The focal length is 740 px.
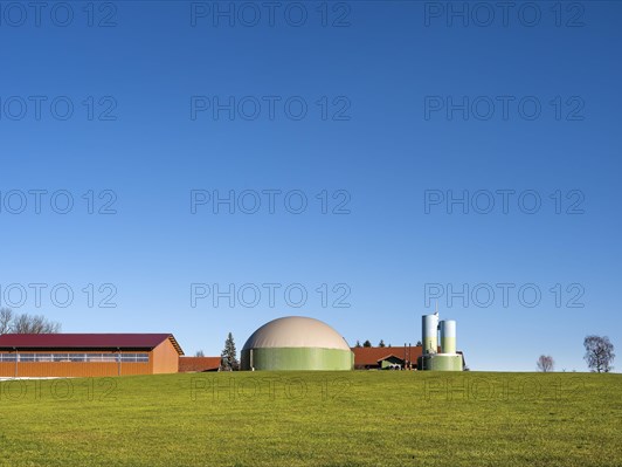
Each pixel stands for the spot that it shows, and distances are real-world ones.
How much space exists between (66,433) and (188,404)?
40.3ft

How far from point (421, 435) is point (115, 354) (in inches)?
2298

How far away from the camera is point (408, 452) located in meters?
19.1

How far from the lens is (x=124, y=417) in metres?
31.7

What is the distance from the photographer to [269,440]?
22.0m

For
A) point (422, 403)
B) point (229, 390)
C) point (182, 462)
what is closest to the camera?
point (182, 462)

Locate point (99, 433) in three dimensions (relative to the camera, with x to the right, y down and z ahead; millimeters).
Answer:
(-7180, 6807, 25193)

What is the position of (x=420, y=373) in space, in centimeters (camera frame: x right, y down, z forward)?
(788, 1012, 5356)

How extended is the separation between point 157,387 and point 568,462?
3602 cm

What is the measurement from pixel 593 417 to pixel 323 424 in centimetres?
1019

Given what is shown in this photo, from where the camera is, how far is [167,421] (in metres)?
29.0

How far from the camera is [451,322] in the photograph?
212 ft

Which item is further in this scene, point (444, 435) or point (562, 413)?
point (562, 413)

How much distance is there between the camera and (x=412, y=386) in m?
44.1

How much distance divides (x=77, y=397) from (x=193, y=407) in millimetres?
12681

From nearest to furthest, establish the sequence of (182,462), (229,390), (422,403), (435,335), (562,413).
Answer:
1. (182,462)
2. (562,413)
3. (422,403)
4. (229,390)
5. (435,335)

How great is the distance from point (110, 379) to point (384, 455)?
1682 inches

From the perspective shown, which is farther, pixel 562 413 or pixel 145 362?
pixel 145 362

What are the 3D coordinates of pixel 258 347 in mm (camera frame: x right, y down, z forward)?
(-4751, 10366, 67712)

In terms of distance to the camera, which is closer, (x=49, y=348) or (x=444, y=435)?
(x=444, y=435)

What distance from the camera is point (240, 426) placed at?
2651cm

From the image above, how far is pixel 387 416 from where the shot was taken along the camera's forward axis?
29.7 m

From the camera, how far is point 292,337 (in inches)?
2647
